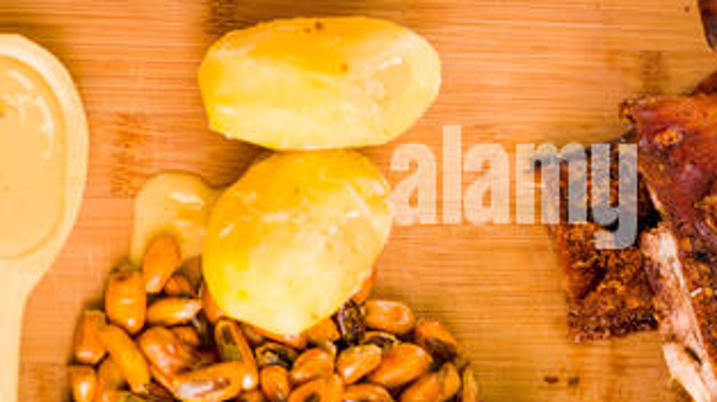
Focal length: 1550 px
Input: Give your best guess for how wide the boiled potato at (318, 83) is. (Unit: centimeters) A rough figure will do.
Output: 4 centimeters.
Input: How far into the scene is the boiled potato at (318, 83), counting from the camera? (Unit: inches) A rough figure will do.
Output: 17 inches.
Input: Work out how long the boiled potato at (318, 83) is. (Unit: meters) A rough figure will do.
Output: 0.07 meters.
